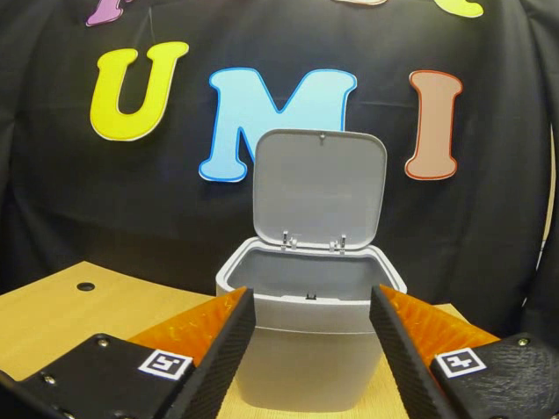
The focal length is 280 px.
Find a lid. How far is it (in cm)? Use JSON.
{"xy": [319, 166], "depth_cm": 39.8}
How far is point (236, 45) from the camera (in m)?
0.60
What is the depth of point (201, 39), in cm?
60.0
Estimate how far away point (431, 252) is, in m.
0.66
